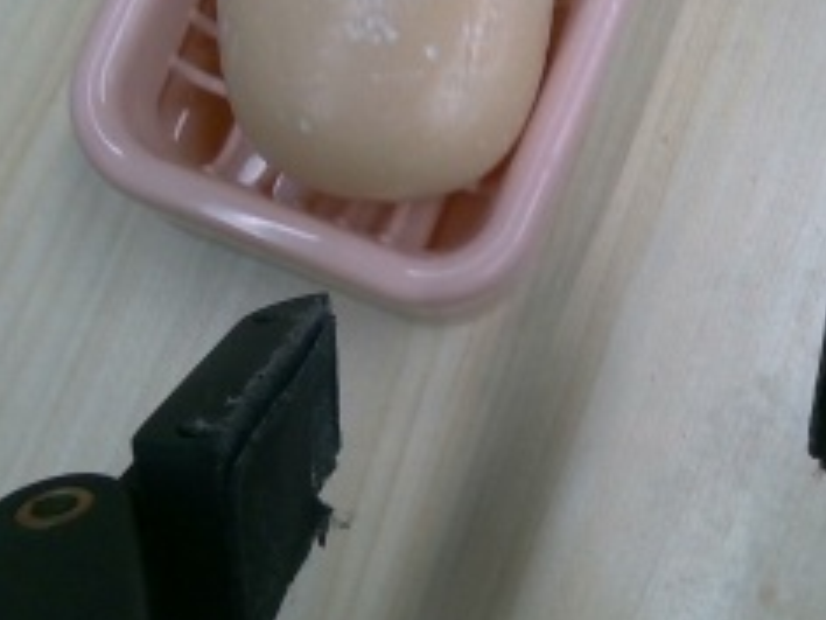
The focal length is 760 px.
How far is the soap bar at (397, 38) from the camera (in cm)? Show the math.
Actual size ≈ 5.4 cm
Opposite edges: (222, 38), (547, 38)
Apparent size = 547 - 222 = 325 px
Depth = focal length · actual size / apparent size = 760 · 5.4 / 325 = 12.6 cm
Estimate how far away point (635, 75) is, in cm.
16.7
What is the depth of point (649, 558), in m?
0.158
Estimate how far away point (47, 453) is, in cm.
15.4
